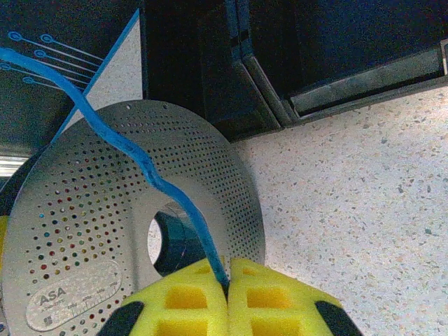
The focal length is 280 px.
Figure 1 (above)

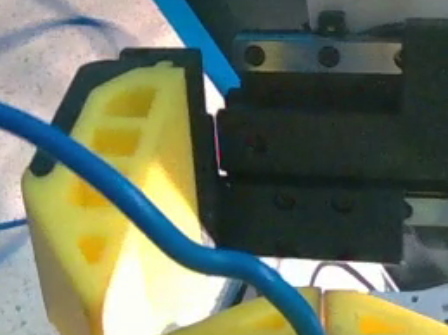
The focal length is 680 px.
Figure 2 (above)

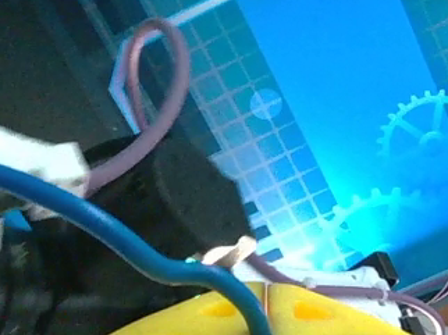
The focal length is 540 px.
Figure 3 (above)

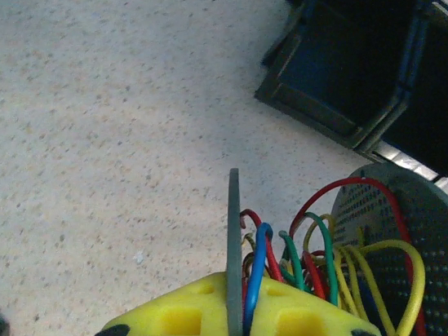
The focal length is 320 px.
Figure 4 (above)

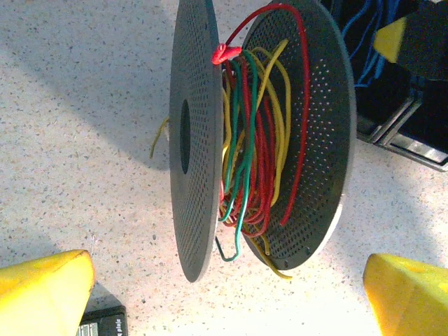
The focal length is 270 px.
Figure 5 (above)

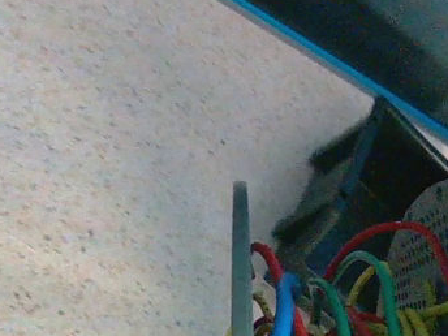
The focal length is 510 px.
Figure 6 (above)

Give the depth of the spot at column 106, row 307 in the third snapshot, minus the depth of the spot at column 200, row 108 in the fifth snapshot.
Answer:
0.130 metres.
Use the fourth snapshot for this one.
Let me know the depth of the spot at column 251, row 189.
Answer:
Approx. 0.317 metres.
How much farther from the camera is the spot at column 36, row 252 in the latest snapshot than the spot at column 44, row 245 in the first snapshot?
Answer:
0.172 metres.
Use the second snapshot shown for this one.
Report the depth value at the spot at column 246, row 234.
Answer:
Approx. 0.189 metres.
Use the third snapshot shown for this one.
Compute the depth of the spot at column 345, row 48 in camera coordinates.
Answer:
Approx. 0.698 metres.
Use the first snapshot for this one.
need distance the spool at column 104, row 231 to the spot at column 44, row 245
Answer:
Approx. 0.028 metres.
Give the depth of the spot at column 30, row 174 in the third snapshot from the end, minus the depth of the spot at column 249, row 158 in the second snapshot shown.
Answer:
0.079 metres.
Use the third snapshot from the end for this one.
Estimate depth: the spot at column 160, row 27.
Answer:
Approx. 0.315 metres.
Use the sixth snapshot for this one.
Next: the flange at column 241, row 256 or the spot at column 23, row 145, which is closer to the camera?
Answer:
The flange at column 241, row 256.
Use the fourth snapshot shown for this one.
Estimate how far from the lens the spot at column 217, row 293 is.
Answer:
Approx. 0.077 metres.
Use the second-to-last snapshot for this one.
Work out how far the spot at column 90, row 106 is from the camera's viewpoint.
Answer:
Approx. 0.280 metres.
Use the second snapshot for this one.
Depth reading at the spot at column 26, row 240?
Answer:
Approx. 0.495 metres.
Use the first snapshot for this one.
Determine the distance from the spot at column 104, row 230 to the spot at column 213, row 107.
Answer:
Approx. 0.199 metres.
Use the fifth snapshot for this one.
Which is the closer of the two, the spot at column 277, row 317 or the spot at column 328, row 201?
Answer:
The spot at column 328, row 201.
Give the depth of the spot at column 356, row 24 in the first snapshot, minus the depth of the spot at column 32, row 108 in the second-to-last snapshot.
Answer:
-0.052 metres.
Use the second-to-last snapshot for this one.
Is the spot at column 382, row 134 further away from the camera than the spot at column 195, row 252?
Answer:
Yes.
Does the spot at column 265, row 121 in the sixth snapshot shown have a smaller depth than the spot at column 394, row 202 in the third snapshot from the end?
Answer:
No.
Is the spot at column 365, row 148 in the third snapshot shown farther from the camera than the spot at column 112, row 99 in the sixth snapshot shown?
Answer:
Yes.
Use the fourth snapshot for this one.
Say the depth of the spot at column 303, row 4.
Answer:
Approx. 0.278 metres.
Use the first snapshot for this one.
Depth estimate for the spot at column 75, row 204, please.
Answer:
Approx. 0.137 metres.
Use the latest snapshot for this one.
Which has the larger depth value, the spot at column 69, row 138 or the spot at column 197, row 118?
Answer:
The spot at column 197, row 118.
